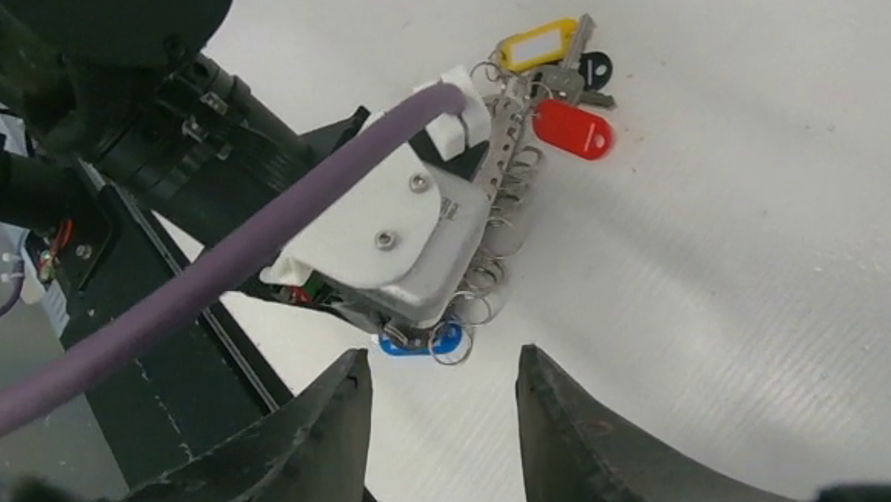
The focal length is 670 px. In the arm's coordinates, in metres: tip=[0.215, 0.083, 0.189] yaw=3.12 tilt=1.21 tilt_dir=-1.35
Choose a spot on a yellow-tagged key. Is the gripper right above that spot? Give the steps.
Yellow-tagged key: pixel (531, 48)
Where the gripper would land: (663, 409)
Offset right in the picture ≈ -0.054 m
Offset up in the picture ≈ 0.199 m
Picture right, in the arm's axes = (cos(yaw), sin(yaw)) = (cos(3.12), sin(3.12)) = (-1.000, 0.022)
Picture up, in the arm's axes = (-sin(yaw), cos(yaw)) = (-0.022, -1.000)
Move = offset right * picture right + offset up * picture up = -0.054 * (-1.000, 0.022) + 0.199 * (-0.022, -1.000) = (0.050, -0.200) m
Goal = tip + move = (0.215, 0.083) + (0.050, -0.200) = (0.265, -0.117) m
Distance to move = sqrt(0.050^2 + (-0.200)^2) = 0.206 m
Lined up (within 0.02 m)? 0.206 >= 0.02, so no
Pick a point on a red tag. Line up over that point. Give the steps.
Red tag: pixel (571, 128)
Where the gripper would land: (663, 409)
Offset right in the picture ≈ -0.034 m
Offset up in the picture ≈ 0.143 m
Picture right, in the arm's axes = (cos(yaw), sin(yaw)) = (cos(3.12), sin(3.12)) = (-1.000, 0.022)
Picture up, in the arm's axes = (-sin(yaw), cos(yaw)) = (-0.022, -1.000)
Move = offset right * picture right + offset up * picture up = -0.034 * (-1.000, 0.022) + 0.143 * (-0.022, -1.000) = (0.031, -0.144) m
Goal = tip + move = (0.215, 0.083) + (0.031, -0.144) = (0.246, -0.061) m
Distance to move = sqrt(0.031^2 + (-0.144)^2) = 0.147 m
Lined up to begin with (within 0.02 m)? 0.147 >= 0.02, so no
